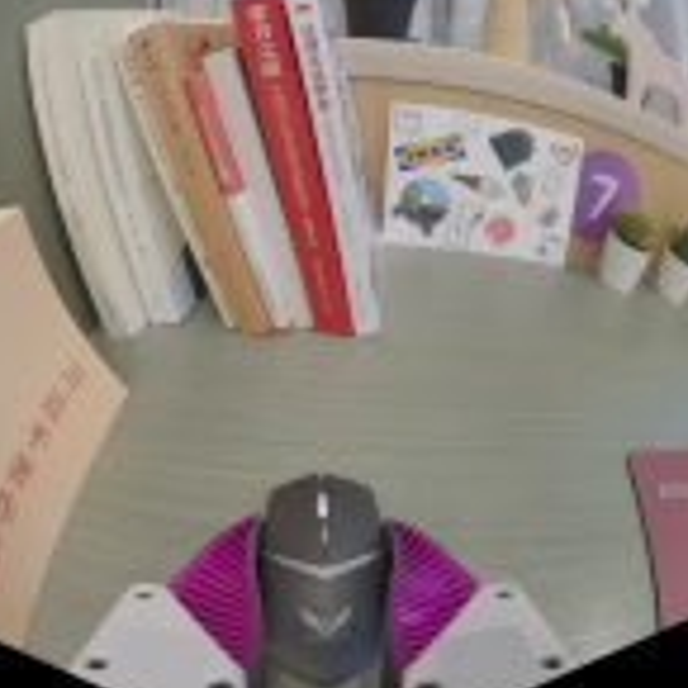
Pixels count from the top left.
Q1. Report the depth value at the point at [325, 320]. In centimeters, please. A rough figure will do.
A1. Around 31 cm

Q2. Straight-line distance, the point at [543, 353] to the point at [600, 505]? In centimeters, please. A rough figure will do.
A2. Around 14 cm

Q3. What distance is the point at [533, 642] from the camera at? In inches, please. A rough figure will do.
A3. Around 3 in

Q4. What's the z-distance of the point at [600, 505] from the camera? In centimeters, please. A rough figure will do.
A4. Around 21 cm

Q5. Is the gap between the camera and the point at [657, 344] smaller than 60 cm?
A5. Yes

